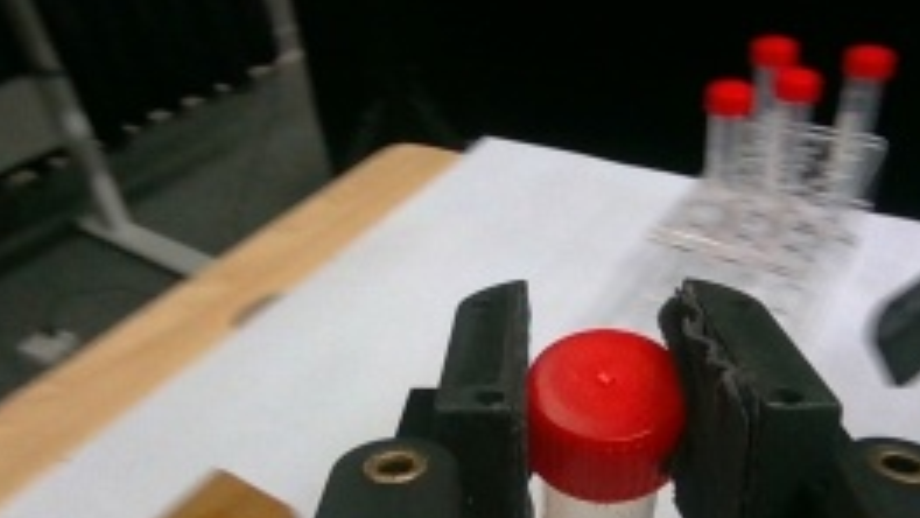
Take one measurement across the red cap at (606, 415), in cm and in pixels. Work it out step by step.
Physical size ≈ 2.0 cm
Opposite edges: (606, 330), (606, 502)
Apparent size = 502 - 330 = 172 px
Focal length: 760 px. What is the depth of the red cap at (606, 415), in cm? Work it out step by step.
Distance = focal length · physical size / apparent size = 760 · 2.0 / 172 = 8.8 cm
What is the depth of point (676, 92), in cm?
115.6
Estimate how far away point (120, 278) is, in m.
1.608
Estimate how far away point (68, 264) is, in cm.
167.3
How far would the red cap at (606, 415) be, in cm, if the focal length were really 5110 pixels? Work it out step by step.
Distance = focal length · physical size / apparent size = 5110 · 2.0 / 172 = 59.4 cm
